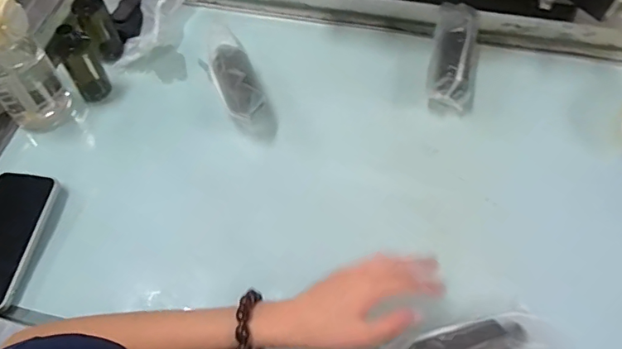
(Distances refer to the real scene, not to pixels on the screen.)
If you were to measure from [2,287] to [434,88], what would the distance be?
1.742ft

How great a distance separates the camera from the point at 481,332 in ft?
1.426

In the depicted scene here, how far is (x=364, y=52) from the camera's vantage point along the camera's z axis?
2.181 feet

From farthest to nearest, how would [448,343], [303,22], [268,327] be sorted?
[303,22]
[448,343]
[268,327]

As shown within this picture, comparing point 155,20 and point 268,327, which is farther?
point 155,20

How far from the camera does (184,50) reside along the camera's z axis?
67.6cm

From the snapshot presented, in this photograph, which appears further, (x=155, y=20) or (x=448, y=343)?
(x=155, y=20)

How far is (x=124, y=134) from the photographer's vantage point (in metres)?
0.609

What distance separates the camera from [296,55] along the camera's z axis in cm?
64.7

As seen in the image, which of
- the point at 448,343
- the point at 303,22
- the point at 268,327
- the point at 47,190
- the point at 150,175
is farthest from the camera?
the point at 303,22

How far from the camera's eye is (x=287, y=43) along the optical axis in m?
0.656

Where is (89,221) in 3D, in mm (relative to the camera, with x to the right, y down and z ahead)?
(-262, 55, 546)

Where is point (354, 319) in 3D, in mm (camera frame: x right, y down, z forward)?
(34, 115, 378)

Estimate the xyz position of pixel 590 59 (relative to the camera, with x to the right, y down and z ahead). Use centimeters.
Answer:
(35.9, -14.9, 65.2)

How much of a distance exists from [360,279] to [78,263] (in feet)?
1.084

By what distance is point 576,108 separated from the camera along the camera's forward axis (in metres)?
0.627

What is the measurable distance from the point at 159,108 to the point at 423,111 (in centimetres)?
34.3

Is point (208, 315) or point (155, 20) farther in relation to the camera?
point (155, 20)

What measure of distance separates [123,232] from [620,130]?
2.019ft

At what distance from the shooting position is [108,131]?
60.8 cm

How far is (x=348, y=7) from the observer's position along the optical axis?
71.4 cm

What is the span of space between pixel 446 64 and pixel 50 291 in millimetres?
526

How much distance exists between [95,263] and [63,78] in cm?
25.3
